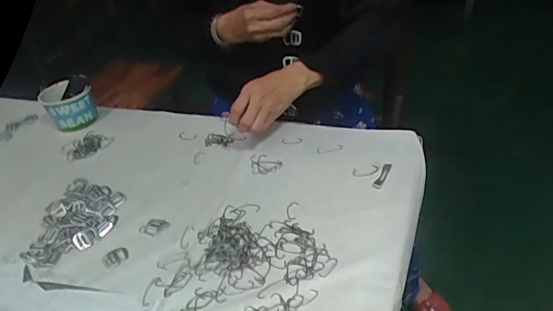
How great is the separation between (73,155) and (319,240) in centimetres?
48.1

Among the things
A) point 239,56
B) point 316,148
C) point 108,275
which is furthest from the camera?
point 239,56

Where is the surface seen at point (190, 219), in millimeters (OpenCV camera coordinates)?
(-120, 90, 625)

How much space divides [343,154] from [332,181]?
0.061 m

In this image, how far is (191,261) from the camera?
56.3cm

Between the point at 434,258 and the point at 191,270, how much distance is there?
4.833 ft

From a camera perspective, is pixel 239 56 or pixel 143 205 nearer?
pixel 143 205

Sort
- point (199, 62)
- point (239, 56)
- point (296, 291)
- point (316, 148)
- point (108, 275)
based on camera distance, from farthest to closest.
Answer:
point (199, 62)
point (239, 56)
point (316, 148)
point (108, 275)
point (296, 291)

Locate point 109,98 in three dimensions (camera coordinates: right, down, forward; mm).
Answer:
(-486, -166, 1298)

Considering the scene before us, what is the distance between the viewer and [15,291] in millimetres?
558

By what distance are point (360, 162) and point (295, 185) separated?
0.356 feet

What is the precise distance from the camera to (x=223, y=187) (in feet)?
2.212

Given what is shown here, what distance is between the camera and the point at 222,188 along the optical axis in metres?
0.673

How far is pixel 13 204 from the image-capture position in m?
0.703

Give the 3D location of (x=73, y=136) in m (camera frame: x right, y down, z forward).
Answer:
(-0.380, -0.036, 0.837)

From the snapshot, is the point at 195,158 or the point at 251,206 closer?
the point at 251,206

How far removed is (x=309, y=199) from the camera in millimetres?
640

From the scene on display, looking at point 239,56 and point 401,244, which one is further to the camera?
point 239,56

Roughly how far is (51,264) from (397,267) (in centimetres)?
44.6

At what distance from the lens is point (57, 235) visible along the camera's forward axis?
0.620m

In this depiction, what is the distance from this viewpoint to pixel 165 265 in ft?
1.846

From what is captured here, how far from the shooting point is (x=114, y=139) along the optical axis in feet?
2.643

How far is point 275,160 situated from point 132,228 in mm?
237
